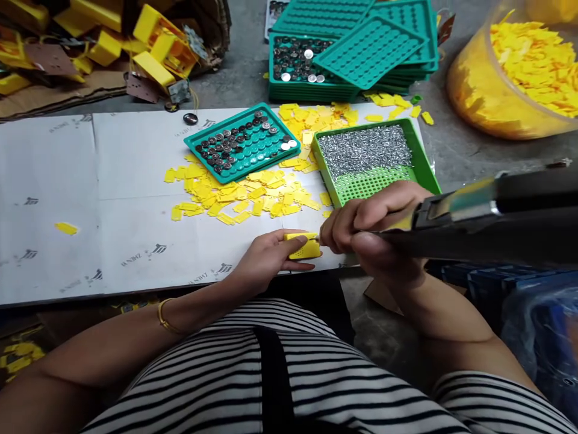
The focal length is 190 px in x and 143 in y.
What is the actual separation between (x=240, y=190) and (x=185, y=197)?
0.265 ft

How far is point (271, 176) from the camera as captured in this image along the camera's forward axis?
0.286m

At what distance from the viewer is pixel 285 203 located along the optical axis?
0.933ft

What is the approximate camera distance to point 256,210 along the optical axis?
0.937 ft

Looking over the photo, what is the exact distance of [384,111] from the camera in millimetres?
316

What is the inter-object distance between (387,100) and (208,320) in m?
0.479

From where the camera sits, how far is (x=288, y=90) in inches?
11.28

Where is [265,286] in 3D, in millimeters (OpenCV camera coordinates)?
(-27, 102, 216)

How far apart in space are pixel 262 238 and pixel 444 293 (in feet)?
0.692

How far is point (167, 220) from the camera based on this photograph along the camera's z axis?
0.914ft

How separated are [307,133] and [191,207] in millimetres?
226

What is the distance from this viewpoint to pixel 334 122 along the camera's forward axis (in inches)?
11.89

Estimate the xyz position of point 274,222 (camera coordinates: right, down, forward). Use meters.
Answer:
(-0.022, 0.010, 0.287)

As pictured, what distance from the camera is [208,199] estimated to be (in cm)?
27.7

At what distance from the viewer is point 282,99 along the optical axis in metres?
0.303

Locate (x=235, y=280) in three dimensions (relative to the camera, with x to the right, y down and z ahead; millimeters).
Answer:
(-57, 89, 204)
